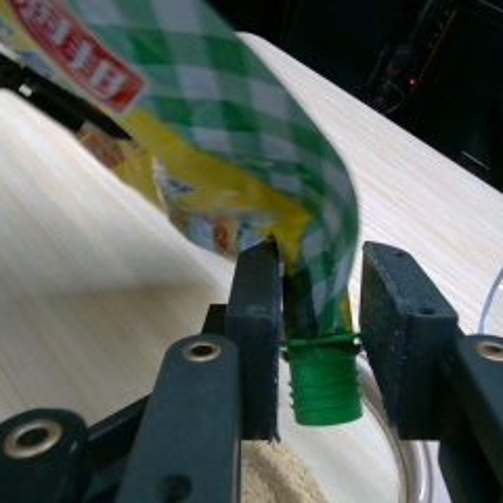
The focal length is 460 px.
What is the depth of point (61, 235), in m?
0.265
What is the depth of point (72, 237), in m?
0.266
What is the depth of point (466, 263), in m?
0.389
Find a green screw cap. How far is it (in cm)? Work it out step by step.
Position in the image: (325, 388)
Opposite edges: (321, 338), (331, 424)
Span in pixels = sqrt((331 - 321)**2 + (424 - 338)**2) = 87 px
Physical span ~ 1.9 cm
Distance from the camera = focal length * physical span / span in pixels = 460 * 1.9 / 87 = 10.0 cm
